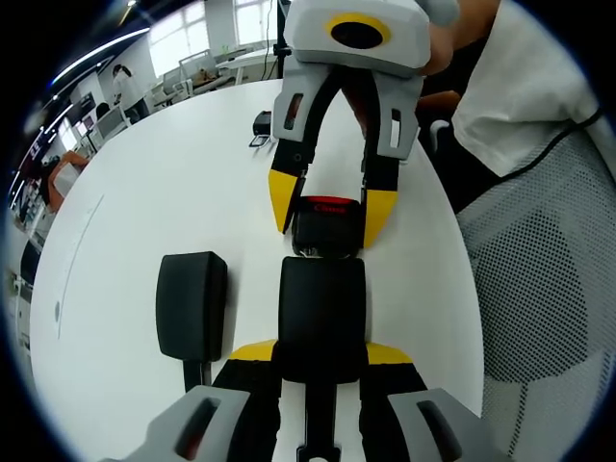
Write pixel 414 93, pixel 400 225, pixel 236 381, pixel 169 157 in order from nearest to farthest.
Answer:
pixel 236 381 < pixel 414 93 < pixel 400 225 < pixel 169 157

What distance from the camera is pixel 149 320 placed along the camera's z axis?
119mm

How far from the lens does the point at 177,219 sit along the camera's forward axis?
16.8 centimetres

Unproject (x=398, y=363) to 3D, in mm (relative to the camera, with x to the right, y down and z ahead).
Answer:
(38, 54, 77)

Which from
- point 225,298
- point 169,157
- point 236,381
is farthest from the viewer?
point 169,157

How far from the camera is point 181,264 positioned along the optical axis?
4.59 inches

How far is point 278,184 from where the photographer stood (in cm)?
13.4

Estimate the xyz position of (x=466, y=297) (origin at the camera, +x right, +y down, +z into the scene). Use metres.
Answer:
(0.124, 0.043, 0.132)

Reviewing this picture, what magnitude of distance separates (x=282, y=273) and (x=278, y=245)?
0.044 meters

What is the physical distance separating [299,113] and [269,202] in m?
0.086

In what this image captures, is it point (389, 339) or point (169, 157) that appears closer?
point (389, 339)

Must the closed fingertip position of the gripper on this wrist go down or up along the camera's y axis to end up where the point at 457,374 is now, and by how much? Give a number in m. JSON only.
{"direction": "down", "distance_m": 0.037}

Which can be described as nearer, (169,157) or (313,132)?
(313,132)

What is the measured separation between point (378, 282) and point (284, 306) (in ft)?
0.234

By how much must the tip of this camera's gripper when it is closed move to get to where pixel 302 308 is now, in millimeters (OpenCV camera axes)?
(-11, -26, -11)

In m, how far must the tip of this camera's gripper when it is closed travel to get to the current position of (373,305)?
0.043

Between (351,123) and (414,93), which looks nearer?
(414,93)

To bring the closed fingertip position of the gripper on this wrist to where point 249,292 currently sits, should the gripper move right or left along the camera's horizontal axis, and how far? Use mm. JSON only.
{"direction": "left", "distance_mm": 51}

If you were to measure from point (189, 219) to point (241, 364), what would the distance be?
5.90 inches

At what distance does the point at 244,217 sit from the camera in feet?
0.551

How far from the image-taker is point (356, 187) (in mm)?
186

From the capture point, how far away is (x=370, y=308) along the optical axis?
0.431ft

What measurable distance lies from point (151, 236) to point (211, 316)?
0.127 m

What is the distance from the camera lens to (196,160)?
21.6 centimetres

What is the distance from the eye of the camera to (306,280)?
0.364ft

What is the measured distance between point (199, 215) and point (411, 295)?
196 mm

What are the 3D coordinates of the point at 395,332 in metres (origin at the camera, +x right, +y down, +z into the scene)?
(0.053, 0.058, 0.122)
